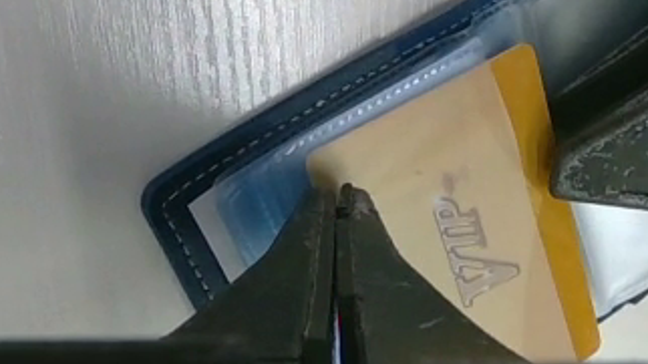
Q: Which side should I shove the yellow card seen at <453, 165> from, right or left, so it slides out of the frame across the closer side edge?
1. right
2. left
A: 2
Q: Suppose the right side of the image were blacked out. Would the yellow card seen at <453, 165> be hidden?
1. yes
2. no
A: 1
